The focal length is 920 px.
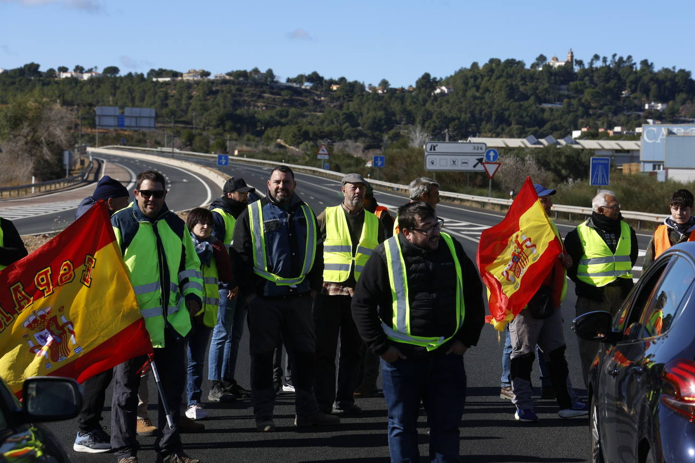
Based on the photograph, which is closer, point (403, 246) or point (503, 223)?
point (403, 246)

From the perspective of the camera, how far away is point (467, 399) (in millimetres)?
8084

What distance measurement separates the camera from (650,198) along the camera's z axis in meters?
40.2

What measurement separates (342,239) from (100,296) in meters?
2.35

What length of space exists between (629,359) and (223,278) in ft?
13.4

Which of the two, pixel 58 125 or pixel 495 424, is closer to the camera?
pixel 495 424

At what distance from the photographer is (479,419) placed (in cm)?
744

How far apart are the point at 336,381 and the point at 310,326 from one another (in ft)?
5.00

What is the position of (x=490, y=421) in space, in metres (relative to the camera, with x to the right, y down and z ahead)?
(1.15, 1.53, 7.35)

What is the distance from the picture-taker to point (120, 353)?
593cm

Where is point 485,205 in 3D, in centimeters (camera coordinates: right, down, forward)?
(672, -128, 4442)

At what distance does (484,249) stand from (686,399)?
461cm

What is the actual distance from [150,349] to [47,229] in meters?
24.0

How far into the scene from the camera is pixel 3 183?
60588 millimetres

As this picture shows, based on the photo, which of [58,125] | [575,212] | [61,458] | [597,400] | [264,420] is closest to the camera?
[61,458]

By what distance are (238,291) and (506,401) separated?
2.61m

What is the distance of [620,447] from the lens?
167 inches

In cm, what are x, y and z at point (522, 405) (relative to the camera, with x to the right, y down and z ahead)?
(139, 138, 726)

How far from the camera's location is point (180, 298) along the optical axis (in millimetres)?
6226

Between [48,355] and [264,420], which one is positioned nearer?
[48,355]

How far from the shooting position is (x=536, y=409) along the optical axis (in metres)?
7.78

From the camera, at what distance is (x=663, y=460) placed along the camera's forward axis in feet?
11.1

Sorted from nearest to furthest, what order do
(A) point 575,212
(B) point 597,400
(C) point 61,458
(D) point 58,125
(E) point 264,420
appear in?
(C) point 61,458 → (B) point 597,400 → (E) point 264,420 → (A) point 575,212 → (D) point 58,125
